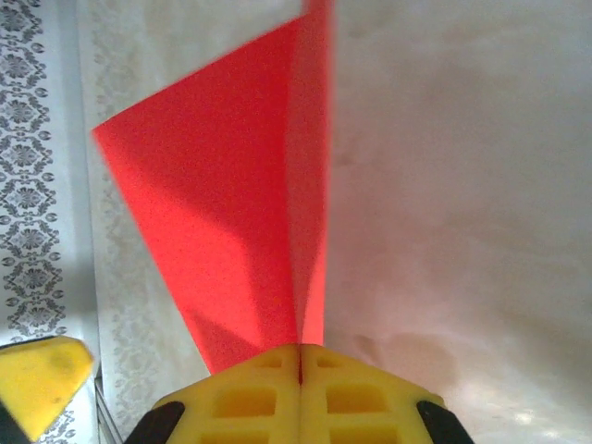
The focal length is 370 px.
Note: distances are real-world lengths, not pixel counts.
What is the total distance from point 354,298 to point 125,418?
0.459 m

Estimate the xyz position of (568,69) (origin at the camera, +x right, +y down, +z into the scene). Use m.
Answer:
(0.062, -0.036, 0.082)

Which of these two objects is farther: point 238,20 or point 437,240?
point 238,20

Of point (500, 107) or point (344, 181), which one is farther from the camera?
point (344, 181)

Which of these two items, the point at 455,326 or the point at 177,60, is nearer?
the point at 455,326

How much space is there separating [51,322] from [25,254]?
0.112 meters

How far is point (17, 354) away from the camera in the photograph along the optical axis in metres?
0.207

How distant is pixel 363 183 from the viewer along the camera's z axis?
130mm

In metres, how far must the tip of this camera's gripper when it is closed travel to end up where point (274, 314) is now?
0.027

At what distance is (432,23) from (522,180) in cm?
5.3

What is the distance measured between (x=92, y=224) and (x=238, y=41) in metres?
0.424

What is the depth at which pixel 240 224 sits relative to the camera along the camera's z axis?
116 mm

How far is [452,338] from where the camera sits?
0.358 ft

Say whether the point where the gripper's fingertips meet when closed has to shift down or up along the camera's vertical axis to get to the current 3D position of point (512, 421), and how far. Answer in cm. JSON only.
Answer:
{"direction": "down", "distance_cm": 1.8}

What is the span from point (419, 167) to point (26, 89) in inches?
23.54

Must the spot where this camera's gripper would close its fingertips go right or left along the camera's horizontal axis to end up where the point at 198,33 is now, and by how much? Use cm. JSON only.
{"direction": "left", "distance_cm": 6.0}

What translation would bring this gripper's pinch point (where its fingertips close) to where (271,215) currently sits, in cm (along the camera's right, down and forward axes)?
(-0.8, -3.8, 2.3)

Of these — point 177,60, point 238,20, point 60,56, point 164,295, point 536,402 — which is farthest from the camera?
point 60,56

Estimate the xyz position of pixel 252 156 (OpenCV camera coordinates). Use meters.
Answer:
(-0.014, -0.022, 0.115)

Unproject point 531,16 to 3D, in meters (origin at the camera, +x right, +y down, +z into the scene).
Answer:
(0.057, -0.050, 0.087)

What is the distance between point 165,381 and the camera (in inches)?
12.65

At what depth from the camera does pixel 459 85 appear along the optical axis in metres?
0.101

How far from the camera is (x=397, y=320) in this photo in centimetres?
12.4

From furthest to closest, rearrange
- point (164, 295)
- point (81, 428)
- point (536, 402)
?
point (81, 428)
point (164, 295)
point (536, 402)

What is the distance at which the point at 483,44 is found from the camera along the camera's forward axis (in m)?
0.095

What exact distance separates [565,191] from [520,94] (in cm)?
2.6

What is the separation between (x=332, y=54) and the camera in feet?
0.447
